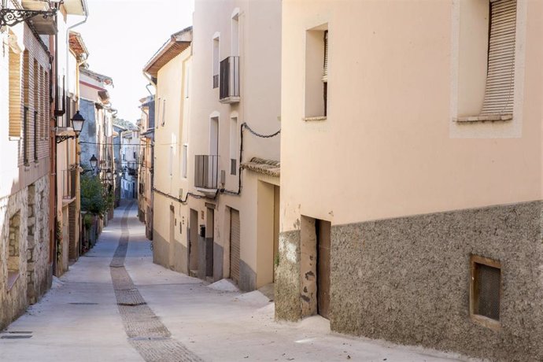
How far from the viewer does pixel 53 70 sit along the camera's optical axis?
21391mm

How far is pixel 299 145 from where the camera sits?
1176 centimetres

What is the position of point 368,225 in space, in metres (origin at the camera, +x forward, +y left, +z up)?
(9.52, -1.17, -0.54)

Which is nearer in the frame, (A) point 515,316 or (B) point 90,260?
(A) point 515,316

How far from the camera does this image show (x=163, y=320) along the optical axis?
1348cm

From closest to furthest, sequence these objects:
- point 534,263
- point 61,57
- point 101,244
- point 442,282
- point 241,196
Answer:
point 534,263 → point 442,282 → point 241,196 → point 61,57 → point 101,244

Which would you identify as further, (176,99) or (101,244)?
(101,244)

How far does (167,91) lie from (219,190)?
11.8m

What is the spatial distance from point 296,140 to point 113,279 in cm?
1390

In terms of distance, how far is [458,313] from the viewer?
7.59 metres

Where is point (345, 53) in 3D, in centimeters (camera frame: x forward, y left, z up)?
(1016, -96, 165)

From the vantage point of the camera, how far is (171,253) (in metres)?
29.5

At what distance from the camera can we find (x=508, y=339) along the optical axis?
6773 mm

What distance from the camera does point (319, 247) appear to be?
11.6 m

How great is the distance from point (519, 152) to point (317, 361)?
3121 millimetres

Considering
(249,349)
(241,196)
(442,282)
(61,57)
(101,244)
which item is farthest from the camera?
(101,244)

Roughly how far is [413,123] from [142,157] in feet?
171

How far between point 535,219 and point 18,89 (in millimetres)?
9476

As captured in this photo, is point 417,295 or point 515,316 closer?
point 515,316

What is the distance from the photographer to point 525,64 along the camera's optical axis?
654 centimetres

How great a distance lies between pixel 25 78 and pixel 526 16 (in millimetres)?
10846

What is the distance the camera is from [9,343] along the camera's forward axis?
10.2 meters

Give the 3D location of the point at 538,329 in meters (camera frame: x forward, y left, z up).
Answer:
(6.40, -2.17, -1.20)
